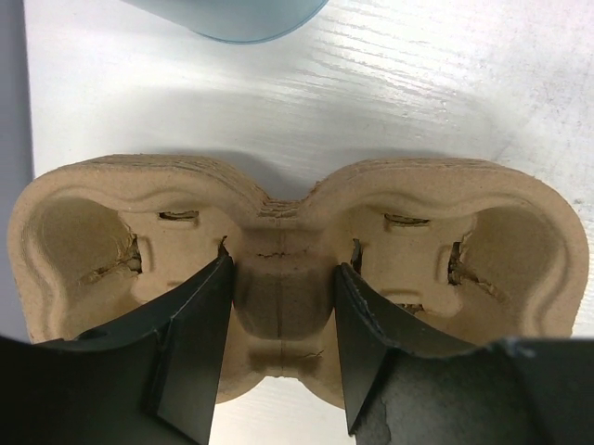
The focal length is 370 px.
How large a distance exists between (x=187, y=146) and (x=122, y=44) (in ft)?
0.19

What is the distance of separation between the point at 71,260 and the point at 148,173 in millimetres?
63

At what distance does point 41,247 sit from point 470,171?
0.524ft

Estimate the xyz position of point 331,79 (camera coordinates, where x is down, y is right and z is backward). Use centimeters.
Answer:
(-7.2, 1.8, -17.6)

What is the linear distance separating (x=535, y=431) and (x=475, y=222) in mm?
136

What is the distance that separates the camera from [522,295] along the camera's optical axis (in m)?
0.13

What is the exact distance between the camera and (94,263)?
0.545 feet

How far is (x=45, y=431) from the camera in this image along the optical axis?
45mm

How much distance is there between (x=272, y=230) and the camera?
0.421 ft

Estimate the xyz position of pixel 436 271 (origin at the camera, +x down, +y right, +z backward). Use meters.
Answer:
(0.020, 0.064, -0.164)

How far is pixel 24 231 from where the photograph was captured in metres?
0.14

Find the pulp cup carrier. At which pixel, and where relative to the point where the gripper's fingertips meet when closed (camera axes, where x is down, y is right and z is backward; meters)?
[93,232], offset (-0.015, -0.086, -0.013)

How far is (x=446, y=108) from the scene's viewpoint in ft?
0.57

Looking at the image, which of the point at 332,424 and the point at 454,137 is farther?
the point at 332,424

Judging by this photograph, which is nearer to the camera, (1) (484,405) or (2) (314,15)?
(1) (484,405)

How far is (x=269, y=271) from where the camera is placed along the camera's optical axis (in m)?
0.13

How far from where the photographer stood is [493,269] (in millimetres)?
144

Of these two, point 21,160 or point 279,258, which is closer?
point 279,258
